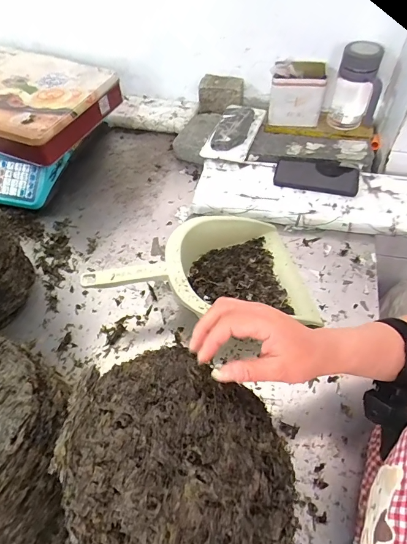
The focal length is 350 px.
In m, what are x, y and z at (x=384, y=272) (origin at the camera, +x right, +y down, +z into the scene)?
(0.524, 0.001, 1.020)

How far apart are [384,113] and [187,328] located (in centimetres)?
70.0

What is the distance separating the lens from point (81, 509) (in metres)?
0.25

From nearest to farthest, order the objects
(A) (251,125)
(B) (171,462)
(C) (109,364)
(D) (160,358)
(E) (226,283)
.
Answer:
(B) (171,462) < (D) (160,358) < (C) (109,364) < (E) (226,283) < (A) (251,125)

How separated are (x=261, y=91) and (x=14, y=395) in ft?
2.94

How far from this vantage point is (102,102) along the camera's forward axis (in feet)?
2.56

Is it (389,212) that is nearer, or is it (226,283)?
(226,283)

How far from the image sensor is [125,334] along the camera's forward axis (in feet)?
1.88

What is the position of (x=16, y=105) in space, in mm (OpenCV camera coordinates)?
(-380, -339, 719)

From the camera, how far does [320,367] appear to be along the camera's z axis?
34.8cm

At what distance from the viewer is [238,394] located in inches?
14.05

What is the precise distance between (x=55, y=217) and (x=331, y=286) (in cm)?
57.5

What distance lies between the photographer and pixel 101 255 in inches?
26.95

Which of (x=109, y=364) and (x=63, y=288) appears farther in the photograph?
(x=63, y=288)

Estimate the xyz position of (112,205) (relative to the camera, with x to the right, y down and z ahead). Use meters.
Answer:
(-0.198, -0.145, 0.768)

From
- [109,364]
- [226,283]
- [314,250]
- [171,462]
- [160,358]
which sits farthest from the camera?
[314,250]

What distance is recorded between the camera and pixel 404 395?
384 mm

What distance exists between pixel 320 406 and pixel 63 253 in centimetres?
52.8

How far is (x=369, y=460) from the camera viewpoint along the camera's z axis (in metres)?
0.42

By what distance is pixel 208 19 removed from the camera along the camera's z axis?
2.573ft

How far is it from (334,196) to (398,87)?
0.30m

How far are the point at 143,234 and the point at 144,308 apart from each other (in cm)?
17.9
